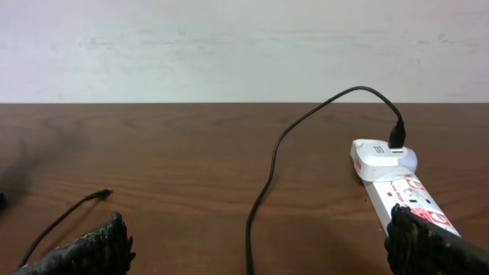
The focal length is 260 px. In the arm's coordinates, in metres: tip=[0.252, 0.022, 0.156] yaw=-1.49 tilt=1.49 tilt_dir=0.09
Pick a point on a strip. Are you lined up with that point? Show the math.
Strip: at (397, 182)
Going straight down, the gripper lands: below the image
Offset right in the image ≈ 0.172 m
Offset up in the image ≈ 0.194 m
Image right, in the arm's axes = (cos(yaw), sin(yaw)) = (cos(-1.49), sin(-1.49)) = (0.081, -0.997)
Image up, in the arm's axes = (-sin(yaw), cos(yaw)) = (0.997, 0.081)
Move = offset right × image right + offset up × image up = 0.172 × (0.081, -0.997) + 0.194 × (0.997, 0.081) = (0.207, -0.156) m
Goal = tip + move = (0.252, 0.022) + (0.207, -0.156) = (0.459, -0.134) m
Distance to move = √(0.207² + (-0.156)²) = 0.259 m
Lined up (within 0.02 m)? 0.259 ≥ 0.02, so no
